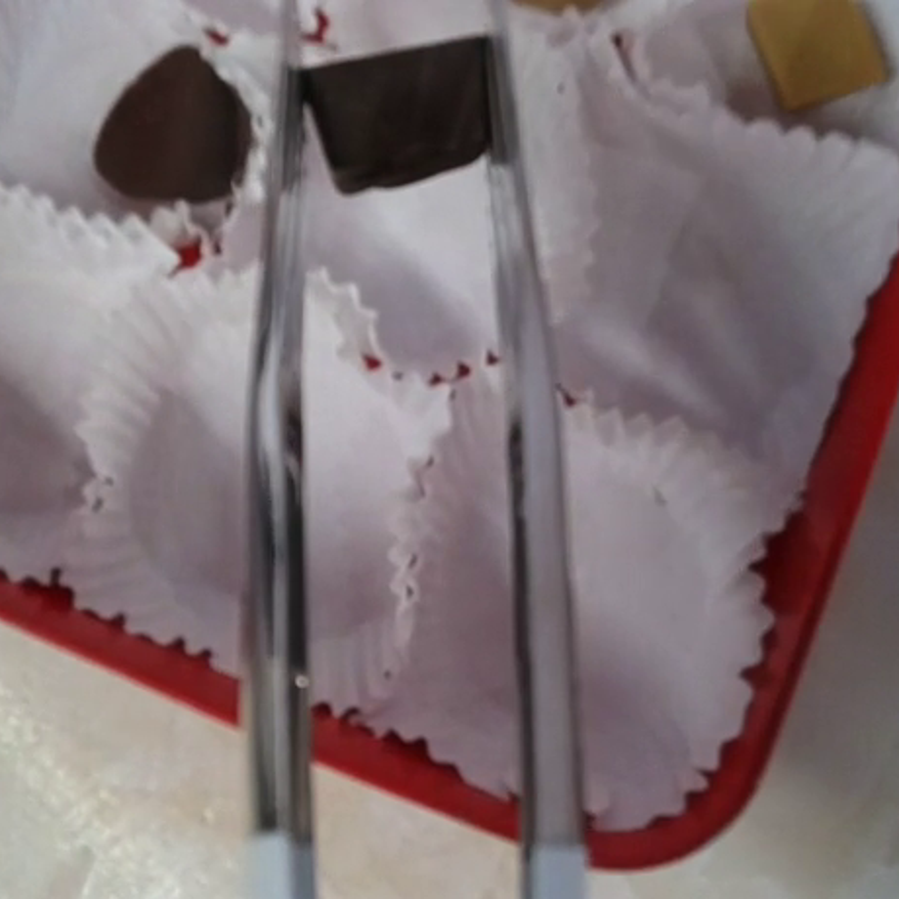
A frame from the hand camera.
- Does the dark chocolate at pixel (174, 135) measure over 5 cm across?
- No
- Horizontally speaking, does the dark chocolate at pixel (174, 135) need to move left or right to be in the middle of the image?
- Right
